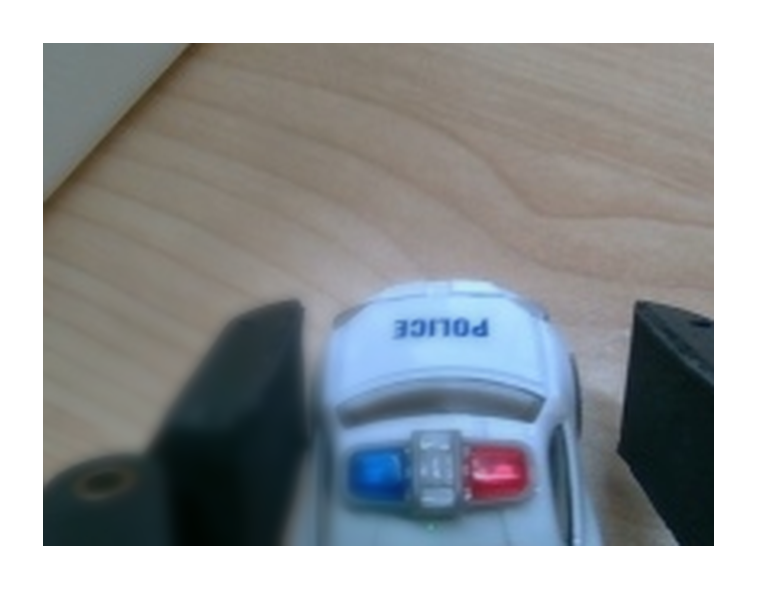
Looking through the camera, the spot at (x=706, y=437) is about 8 cm away.
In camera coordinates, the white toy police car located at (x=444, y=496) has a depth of 8 cm.
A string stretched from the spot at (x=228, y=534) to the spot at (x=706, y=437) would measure 5 cm.
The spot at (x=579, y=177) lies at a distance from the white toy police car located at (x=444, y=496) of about 8 cm.
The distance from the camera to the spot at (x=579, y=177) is 14 cm.
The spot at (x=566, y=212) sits 13 cm from the camera.
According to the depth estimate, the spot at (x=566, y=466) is 8 cm from the camera.
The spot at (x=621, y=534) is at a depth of 11 cm.
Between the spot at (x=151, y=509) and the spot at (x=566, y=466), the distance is 5 cm.
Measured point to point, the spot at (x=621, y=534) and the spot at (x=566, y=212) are 6 cm apart.
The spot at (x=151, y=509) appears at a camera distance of 6 cm.
